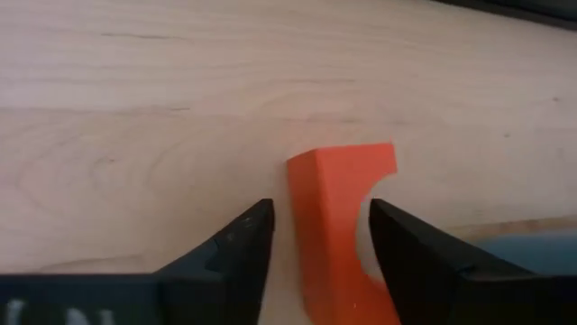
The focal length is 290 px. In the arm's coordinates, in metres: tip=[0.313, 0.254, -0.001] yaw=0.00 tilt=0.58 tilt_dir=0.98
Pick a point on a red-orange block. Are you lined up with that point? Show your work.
Red-orange block: at (338, 225)
Spot straight below the gripper: (317, 216)
Offset right in the image ≈ -0.002 m
Offset up in the image ≈ -0.002 m
Image right, in the arm's axes = (cos(yaw), sin(yaw)) = (cos(0.00), sin(0.00)) = (1.000, 0.000)
Image up, in the arm's axes = (-sin(yaw), cos(yaw)) = (0.000, 1.000)
Move = offset right × image right + offset up × image up = -0.002 × (1.000, 0.000) + (-0.002) × (0.000, 1.000) = (-0.002, -0.002) m
Target = tip + move = (0.313, 0.254) + (-0.002, -0.002) = (0.311, 0.252) m
Length of the move = √((-0.002)² + (-0.002)²) = 0.003 m
Lined up (within 0.02 m)? 0.003 < 0.02, so yes
